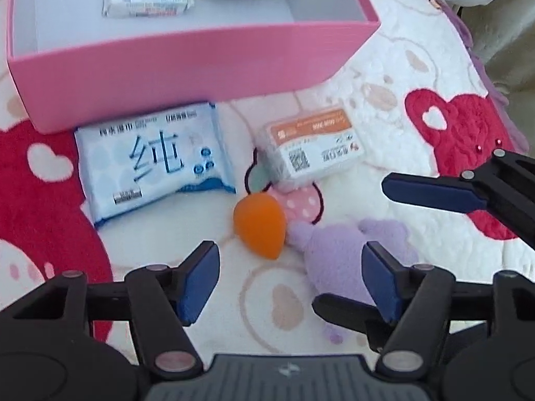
In image terms, the vertical direction the pink box seen at 190,68 must move to reach the blue-white wipes pack is down.
Which way the orange sponge moves to reach the blue-white wipes pack, left or right in the image: left.
If the robot picked up the orange-white small box seen at 314,149, it would carry it to the blue-white wipes pack by moving it to the left in the frame.
The side of the image the pink box seen at 190,68 must move toward to reach the orange-white small box seen at 314,149 is the right.
The way the pink box seen at 190,68 must go, vertically in the frame, to land at the orange-white small box seen at 314,149 is down.
